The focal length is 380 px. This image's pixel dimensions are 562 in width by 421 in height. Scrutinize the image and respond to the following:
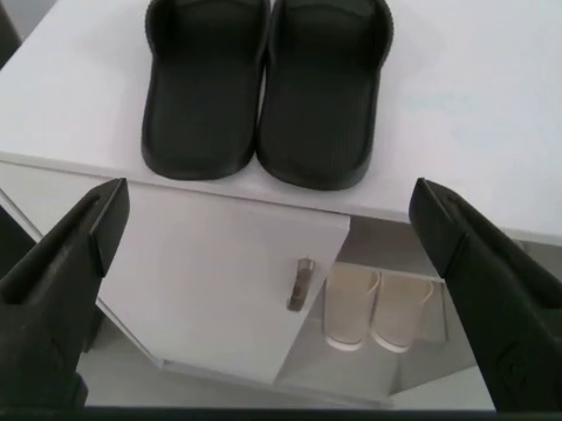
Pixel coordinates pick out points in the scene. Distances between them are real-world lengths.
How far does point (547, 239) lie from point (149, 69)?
0.362 m

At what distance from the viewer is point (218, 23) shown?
0.331 meters

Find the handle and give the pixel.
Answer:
(302, 284)

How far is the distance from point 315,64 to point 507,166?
0.562 feet

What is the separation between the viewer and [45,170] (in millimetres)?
312

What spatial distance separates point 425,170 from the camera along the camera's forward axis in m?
0.304

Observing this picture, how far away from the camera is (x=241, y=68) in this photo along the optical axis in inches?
12.48

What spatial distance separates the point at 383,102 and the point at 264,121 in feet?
0.377

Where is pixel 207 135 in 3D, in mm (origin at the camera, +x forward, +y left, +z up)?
(295, 58, 59)

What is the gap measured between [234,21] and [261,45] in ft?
0.114

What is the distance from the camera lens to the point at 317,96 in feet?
1.012

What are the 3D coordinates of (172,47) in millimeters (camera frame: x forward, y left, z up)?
(319, 93, 140)

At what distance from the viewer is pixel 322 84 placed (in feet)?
1.026

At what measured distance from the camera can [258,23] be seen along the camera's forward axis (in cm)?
33.0

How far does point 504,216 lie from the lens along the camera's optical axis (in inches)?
11.56
